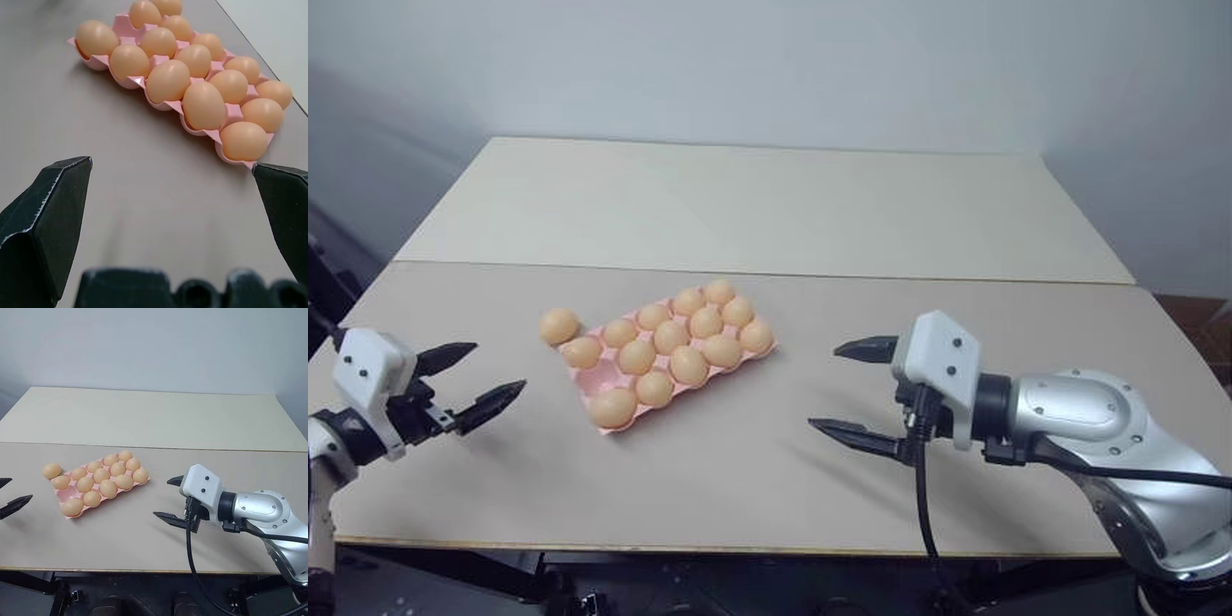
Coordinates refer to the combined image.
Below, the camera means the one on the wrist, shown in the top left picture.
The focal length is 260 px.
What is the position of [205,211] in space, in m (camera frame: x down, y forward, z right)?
(0.047, 0.220, 0.043)

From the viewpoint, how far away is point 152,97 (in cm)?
25.1

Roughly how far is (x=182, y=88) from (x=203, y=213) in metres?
0.115

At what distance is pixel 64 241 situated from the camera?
0.236ft

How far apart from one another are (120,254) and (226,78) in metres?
0.196

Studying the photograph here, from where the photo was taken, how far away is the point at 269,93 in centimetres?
28.4

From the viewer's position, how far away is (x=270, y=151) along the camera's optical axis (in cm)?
28.6

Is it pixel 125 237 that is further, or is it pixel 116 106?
pixel 116 106

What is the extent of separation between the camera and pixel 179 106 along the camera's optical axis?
0.247 m

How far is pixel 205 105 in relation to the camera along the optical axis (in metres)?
0.235

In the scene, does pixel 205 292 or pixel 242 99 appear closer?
pixel 205 292

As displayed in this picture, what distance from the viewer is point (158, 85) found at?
0.245 meters

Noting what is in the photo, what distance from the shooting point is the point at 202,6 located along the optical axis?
17.53 inches

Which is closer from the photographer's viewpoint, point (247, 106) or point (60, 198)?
point (60, 198)

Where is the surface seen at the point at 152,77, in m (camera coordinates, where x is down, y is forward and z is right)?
(-0.073, 0.251, -0.001)

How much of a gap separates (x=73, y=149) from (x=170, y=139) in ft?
0.305

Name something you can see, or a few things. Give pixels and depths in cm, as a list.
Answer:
- carton [120,21]: 32.2 cm
